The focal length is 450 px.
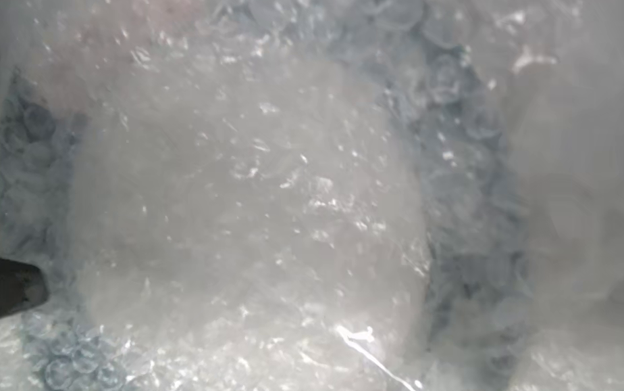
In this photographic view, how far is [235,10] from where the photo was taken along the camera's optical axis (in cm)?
14.2

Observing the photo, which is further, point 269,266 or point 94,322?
point 94,322

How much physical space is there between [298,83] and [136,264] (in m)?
0.09

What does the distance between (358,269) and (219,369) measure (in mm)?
64

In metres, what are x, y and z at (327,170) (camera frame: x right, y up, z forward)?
(0.005, 0.007, 0.138)

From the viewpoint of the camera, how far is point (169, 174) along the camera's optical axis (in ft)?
0.53

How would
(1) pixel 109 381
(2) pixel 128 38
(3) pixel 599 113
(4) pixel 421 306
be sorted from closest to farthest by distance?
1. (3) pixel 599 113
2. (4) pixel 421 306
3. (2) pixel 128 38
4. (1) pixel 109 381

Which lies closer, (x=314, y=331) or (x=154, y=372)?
(x=314, y=331)

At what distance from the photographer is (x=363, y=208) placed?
136 mm

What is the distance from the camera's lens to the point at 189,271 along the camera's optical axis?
0.536 ft

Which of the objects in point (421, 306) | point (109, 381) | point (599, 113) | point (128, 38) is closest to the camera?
point (599, 113)

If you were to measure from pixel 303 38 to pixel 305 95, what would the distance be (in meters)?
0.01

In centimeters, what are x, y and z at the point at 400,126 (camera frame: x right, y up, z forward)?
(2.6, 1.8, 12.8)

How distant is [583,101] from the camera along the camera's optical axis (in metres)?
0.12

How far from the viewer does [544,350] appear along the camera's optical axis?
0.13 meters

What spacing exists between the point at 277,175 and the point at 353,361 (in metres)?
0.06

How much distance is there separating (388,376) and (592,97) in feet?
0.32

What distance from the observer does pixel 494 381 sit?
0.434 ft

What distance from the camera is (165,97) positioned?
0.516ft

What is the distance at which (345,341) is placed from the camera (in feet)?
0.47

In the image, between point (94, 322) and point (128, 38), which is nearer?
point (128, 38)

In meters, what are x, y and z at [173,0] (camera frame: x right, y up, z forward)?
(-0.042, 0.057, 0.151)

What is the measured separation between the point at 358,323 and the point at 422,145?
2.20 inches
